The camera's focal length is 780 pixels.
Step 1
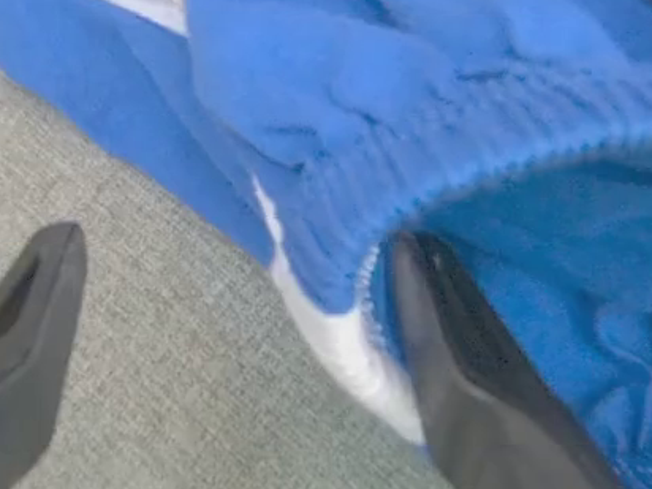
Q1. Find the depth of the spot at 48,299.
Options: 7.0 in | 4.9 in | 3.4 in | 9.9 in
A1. 3.4 in

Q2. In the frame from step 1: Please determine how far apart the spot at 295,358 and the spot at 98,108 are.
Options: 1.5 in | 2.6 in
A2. 2.6 in

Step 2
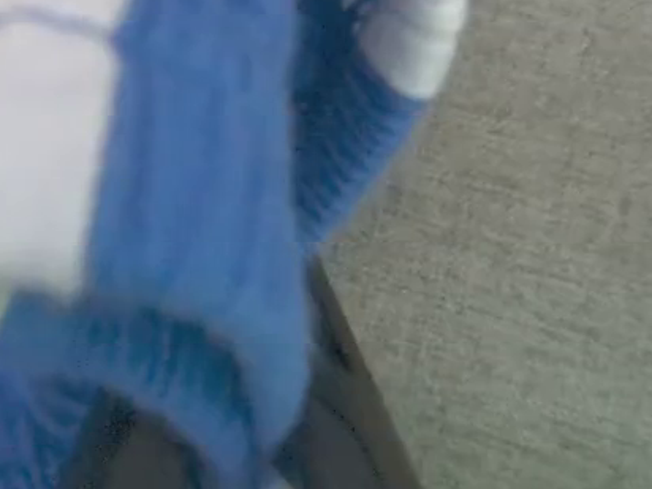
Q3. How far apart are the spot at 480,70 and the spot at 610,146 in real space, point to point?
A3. 0.8 in

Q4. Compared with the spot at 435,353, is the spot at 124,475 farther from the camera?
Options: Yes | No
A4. No

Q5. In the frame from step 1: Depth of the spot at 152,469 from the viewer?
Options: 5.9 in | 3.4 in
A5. 5.9 in

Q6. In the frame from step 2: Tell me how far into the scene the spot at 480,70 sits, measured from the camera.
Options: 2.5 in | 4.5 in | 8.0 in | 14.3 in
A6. 4.5 in

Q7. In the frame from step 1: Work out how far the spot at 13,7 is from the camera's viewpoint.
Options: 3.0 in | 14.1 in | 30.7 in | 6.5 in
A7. 6.5 in

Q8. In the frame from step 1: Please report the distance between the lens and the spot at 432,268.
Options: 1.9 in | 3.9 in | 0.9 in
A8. 3.9 in

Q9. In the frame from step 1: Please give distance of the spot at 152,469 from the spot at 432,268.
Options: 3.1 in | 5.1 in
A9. 3.1 in

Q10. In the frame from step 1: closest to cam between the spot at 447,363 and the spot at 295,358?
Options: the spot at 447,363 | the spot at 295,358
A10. the spot at 447,363

